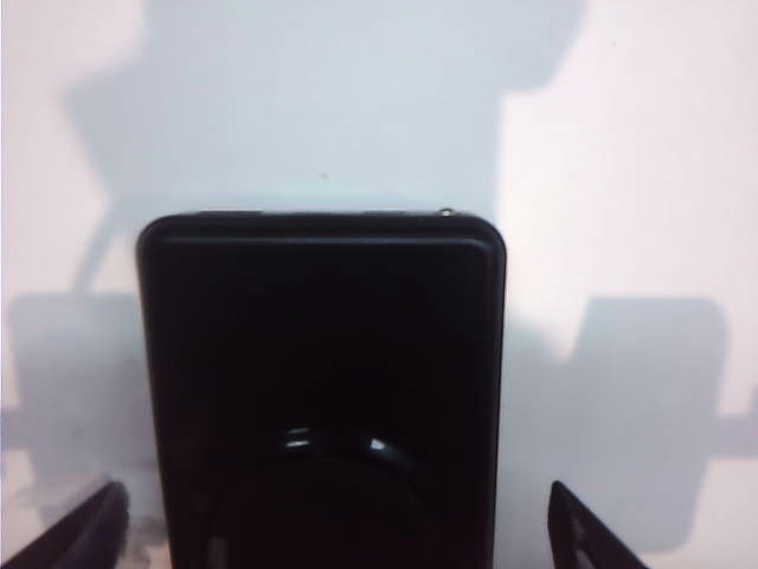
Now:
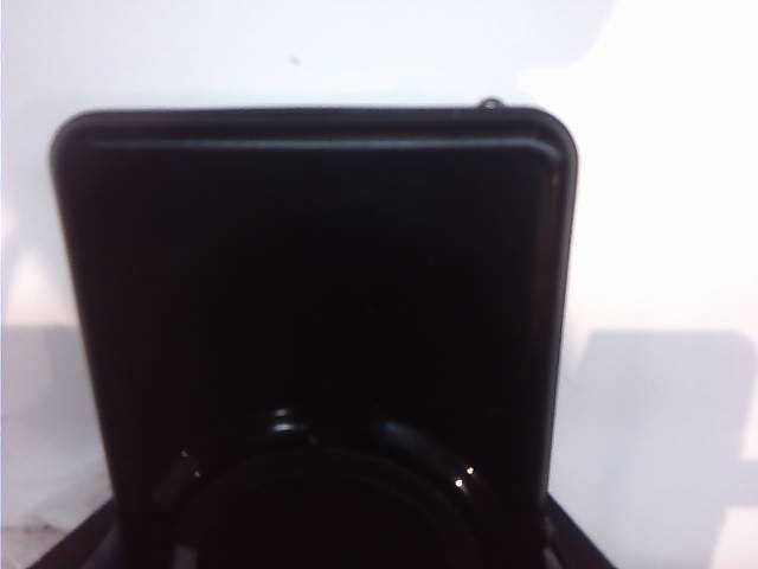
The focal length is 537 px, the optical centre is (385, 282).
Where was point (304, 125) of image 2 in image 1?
[331, 224]
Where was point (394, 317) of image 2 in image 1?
[388, 360]
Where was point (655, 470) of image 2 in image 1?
[591, 490]
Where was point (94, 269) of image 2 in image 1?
[174, 318]
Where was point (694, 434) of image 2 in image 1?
[621, 462]
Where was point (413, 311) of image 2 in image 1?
[402, 356]
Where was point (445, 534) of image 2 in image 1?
[420, 526]
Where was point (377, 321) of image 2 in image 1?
[375, 363]
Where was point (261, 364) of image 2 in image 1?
[289, 391]
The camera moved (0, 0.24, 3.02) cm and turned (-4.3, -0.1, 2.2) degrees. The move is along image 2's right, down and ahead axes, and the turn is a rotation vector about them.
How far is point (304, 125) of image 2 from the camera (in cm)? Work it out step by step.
Match in image 1: (331, 224)
Lens distortion: small
Without the rotation = (331, 224) rotated by (4.3, 0.1, -2.2) degrees = (328, 185)
Disparity in y = 185 - 125 = 60 px
Pixels from centre = 185 - 282 = -97 px
Depth = (focal length * move down - pixels from centre * move ahead) / disparity = (537 * 0.24 - (-97) * 3.02) / 60 = (128.88 - (-292.94)) / 60 = 421.82 / 60 = 7.0 cm
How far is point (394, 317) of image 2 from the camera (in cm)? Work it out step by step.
Match in image 1: (388, 360)
Lens distortion: small
Without the rotation = (388, 360) rotated by (4.3, 0.1, -2.2) degrees = (391, 319)
Disparity in x = 391 - 394 = -3 px, too small to triangulate
Depth by eye ≈ 7.6 cm
